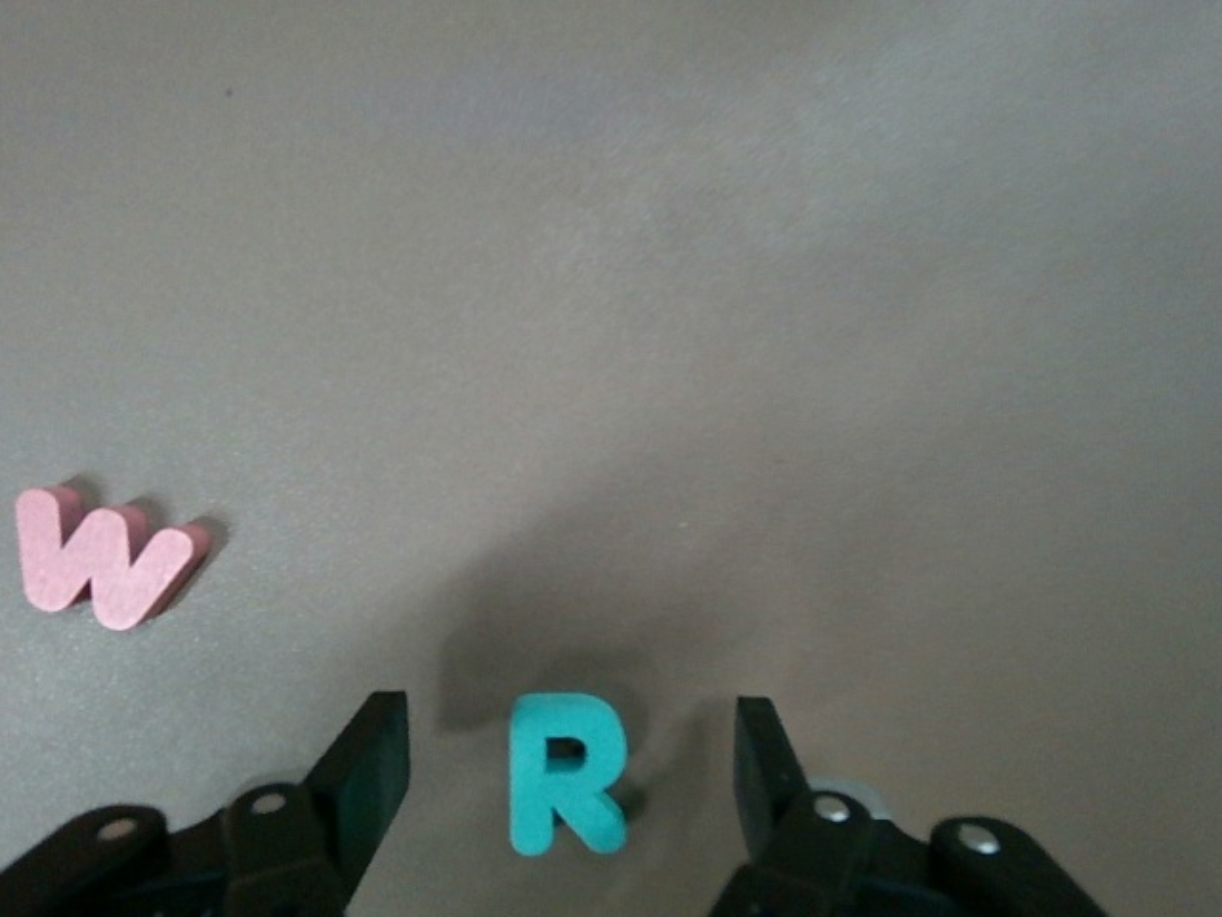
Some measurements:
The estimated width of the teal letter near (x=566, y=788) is 2cm.
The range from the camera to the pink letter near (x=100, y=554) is 15cm.
